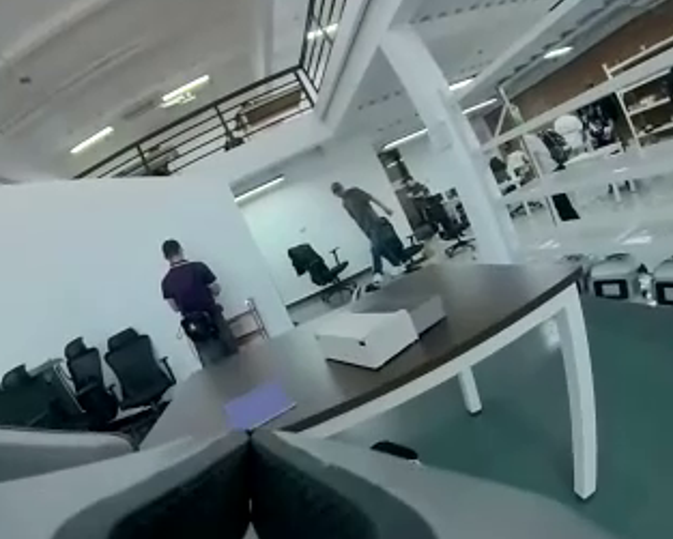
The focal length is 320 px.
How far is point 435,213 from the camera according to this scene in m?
6.154

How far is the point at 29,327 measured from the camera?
2.664m

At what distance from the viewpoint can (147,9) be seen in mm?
4257

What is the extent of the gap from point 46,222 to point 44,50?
3943 millimetres

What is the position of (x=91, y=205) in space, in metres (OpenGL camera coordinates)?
(-2.643, 0.746, -2.843)

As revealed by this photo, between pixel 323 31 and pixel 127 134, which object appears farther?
pixel 127 134

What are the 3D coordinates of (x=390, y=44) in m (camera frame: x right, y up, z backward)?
(0.558, 1.963, -2.591)

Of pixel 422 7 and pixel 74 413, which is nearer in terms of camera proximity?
pixel 74 413

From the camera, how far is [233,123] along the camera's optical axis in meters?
5.011

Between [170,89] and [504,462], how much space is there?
29.794ft

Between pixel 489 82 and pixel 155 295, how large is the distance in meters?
3.662

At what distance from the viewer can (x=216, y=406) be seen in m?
0.840

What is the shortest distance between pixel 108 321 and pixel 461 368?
3545 millimetres

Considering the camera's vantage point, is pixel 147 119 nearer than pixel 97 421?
No

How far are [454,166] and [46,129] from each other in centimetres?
841.7

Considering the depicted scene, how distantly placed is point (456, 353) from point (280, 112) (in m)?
5.350

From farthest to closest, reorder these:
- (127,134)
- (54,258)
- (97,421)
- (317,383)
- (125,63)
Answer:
(127,134), (125,63), (54,258), (97,421), (317,383)

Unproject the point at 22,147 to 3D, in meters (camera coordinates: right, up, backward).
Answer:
(-7.072, 3.021, -4.982)

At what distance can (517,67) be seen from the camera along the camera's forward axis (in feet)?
7.605

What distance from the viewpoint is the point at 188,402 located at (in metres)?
0.956

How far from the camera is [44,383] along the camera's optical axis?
1959mm

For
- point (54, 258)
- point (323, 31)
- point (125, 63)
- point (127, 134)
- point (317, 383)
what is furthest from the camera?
point (127, 134)

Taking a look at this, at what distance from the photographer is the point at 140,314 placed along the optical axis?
3.022m
